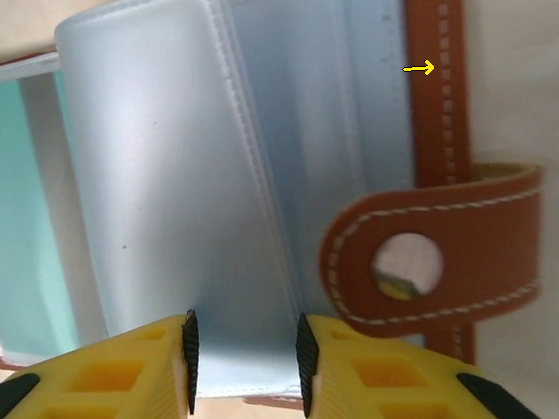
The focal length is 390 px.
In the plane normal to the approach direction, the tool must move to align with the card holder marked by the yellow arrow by 3.6 cm right and 6.1 cm up.
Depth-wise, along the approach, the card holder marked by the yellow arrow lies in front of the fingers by 0.9 cm.
